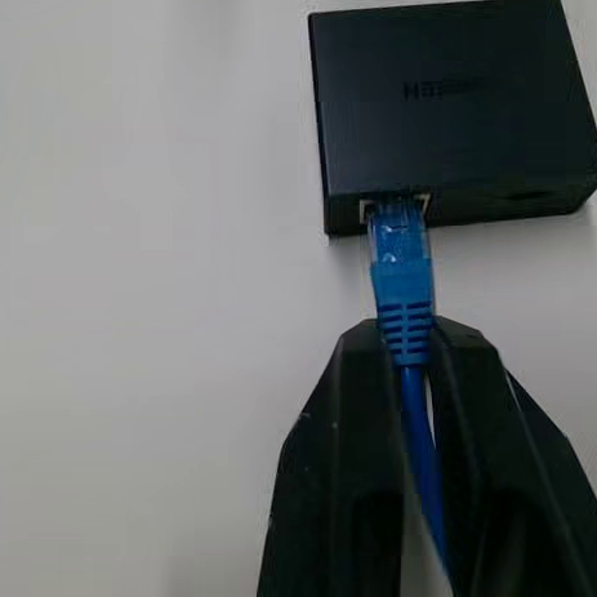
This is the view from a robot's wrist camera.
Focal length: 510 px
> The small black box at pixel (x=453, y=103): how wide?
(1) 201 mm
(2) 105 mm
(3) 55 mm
3
